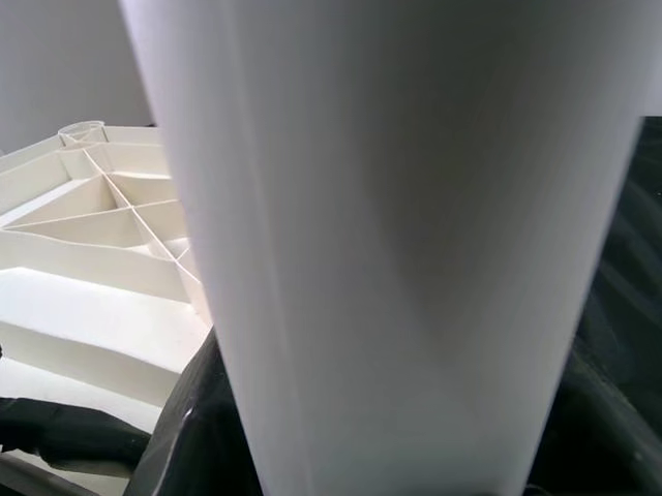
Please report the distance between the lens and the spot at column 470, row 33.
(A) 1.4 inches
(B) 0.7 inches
A
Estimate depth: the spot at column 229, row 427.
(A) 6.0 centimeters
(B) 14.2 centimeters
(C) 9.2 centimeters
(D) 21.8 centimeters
A
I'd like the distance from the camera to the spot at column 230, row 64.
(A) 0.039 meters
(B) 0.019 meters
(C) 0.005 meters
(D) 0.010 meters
A
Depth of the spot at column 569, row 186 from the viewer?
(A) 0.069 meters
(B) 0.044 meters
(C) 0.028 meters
B
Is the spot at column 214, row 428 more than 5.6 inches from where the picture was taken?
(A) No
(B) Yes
A
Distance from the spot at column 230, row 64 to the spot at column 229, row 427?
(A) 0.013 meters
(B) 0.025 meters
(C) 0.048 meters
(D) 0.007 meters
C
